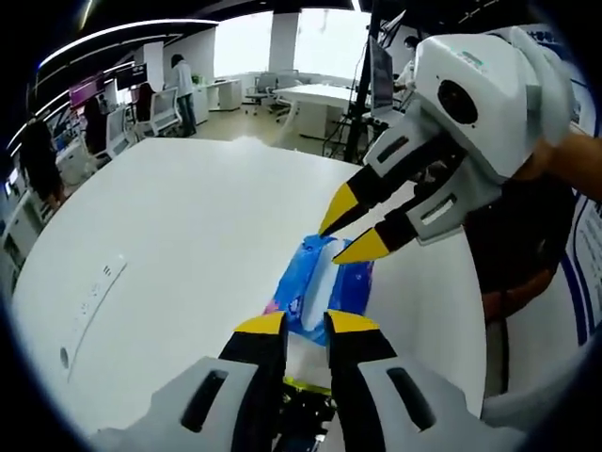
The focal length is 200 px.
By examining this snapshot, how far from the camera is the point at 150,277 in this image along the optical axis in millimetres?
209

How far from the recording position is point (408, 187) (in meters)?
0.43

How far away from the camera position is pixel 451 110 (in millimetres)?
63

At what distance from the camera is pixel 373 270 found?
0.845 feet

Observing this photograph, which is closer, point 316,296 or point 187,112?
point 316,296

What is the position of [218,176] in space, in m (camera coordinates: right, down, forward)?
(-0.193, -0.104, 0.392)

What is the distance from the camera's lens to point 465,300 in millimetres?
221

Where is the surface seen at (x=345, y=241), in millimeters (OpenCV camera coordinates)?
(42, 19, 216)

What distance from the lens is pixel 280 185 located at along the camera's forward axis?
0.38 meters

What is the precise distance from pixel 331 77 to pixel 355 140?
3.94 meters

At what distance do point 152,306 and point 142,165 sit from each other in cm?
48.8

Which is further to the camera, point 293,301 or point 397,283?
point 397,283

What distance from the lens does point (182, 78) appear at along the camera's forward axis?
1.87 meters

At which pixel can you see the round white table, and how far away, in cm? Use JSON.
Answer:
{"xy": [179, 245], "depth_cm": 25.6}

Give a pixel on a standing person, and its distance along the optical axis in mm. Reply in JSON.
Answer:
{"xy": [179, 80], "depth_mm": 1862}

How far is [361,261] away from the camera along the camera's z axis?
0.446ft

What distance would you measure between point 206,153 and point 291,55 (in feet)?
14.67

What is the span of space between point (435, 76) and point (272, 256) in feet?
0.84

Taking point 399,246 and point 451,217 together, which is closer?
point 451,217
